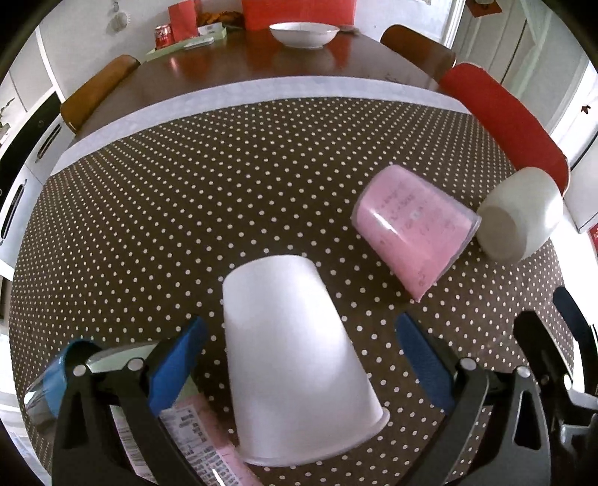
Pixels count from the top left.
Checking: how far is point (128, 256) from my camera right now?
Answer: 158 mm.
Is point (364, 152) more than 80 mm from where the picture was taken? Write 1 for yes and 0 for no.
Answer: 1
What's nearer the camera in this picture, point (254, 294) or point (454, 349)?
Answer: Point (254, 294).
